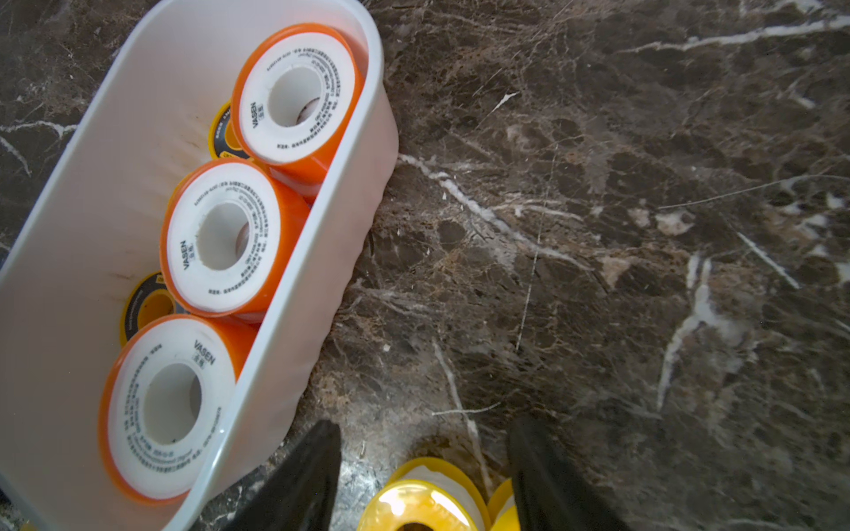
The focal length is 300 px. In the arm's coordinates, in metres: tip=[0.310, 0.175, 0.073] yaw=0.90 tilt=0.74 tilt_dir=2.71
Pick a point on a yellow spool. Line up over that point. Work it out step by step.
Yellow spool: at (411, 500)
Spot straight below the gripper: (450, 399)
Error right in the picture ~ -0.014 m
Error up in the picture ~ -0.035 m
Picture right, in the arm's axes = (cos(yaw), sin(yaw)) = (cos(0.90), sin(0.90)) = (0.622, 0.783)
Picture up, in the arm's axes = (-sin(yaw), cos(yaw)) = (-0.783, 0.622)
Move = error right * picture right + error up * picture up = -0.014 * (0.622, 0.783) + (-0.035) * (-0.783, 0.622) = (0.019, -0.033) m
Goal = tip + move = (0.310, 0.175) + (0.019, -0.033) = (0.329, 0.142) m
Length of the move = sqrt(0.019**2 + (-0.033)**2) = 0.038 m
Lined up before moving (within 0.02 m)? 0.038 >= 0.02, so no
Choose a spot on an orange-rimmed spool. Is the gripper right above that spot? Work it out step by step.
Orange-rimmed spool: at (175, 371)
Spot straight below the gripper: (450, 399)
Error right in the picture ~ -0.121 m
Error up in the picture ~ 0.013 m
Picture right, in the arm's axes = (cos(yaw), sin(yaw)) = (cos(0.90), sin(0.90)) = (0.622, 0.783)
Picture up, in the arm's axes = (-sin(yaw), cos(yaw)) = (-0.783, 0.622)
Move = error right * picture right + error up * picture up = -0.121 * (0.622, 0.783) + 0.013 * (-0.783, 0.622) = (-0.085, -0.087) m
Goal = tip + move = (0.310, 0.175) + (-0.085, -0.087) = (0.225, 0.088) m
Length of the move = sqrt((-0.085)**2 + (-0.087)**2) = 0.122 m
Lined up (within 0.02 m)? 0.122 >= 0.02, so no
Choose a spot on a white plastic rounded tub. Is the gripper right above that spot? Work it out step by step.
White plastic rounded tub: at (84, 251)
Spot straight below the gripper: (450, 399)
Error right in the picture ~ -0.210 m
Error up in the picture ~ 0.072 m
Picture right, in the arm's axes = (cos(yaw), sin(yaw)) = (cos(0.90), sin(0.90)) = (0.622, 0.783)
Picture up, in the arm's axes = (-sin(yaw), cos(yaw)) = (-0.783, 0.622)
Move = error right * picture right + error up * picture up = -0.210 * (0.622, 0.783) + 0.072 * (-0.783, 0.622) = (-0.187, -0.120) m
Goal = tip + move = (0.310, 0.175) + (-0.187, -0.120) = (0.123, 0.055) m
Length of the move = sqrt((-0.187)**2 + (-0.120)**2) = 0.222 m
Lined up (within 0.02 m)? 0.222 >= 0.02, so no
